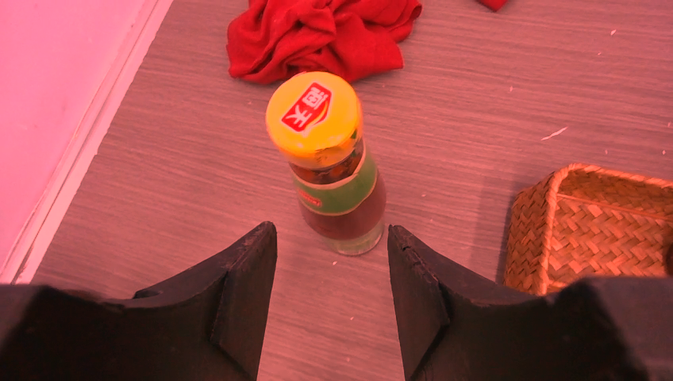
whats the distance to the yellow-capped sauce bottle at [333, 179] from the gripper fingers 25 millimetres.
